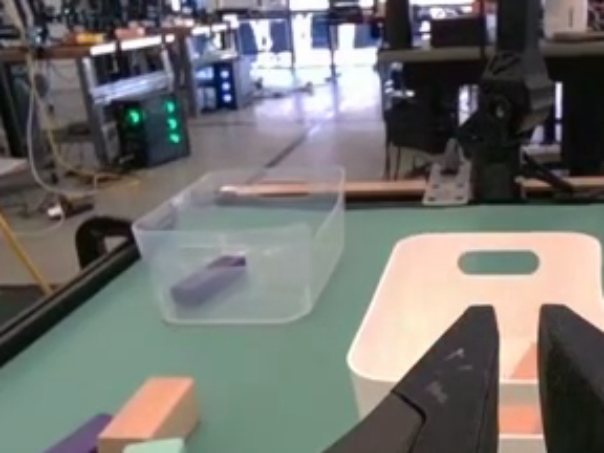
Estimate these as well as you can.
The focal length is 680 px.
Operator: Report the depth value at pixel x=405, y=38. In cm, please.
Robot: 126.0 cm
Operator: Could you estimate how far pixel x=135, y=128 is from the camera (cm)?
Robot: 451.7 cm
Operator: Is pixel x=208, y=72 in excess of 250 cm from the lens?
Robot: Yes
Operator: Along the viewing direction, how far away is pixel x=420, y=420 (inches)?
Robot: 2.7 in
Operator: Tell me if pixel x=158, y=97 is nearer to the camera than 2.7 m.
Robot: No
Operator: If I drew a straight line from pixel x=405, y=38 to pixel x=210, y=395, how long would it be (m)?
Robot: 0.949 m
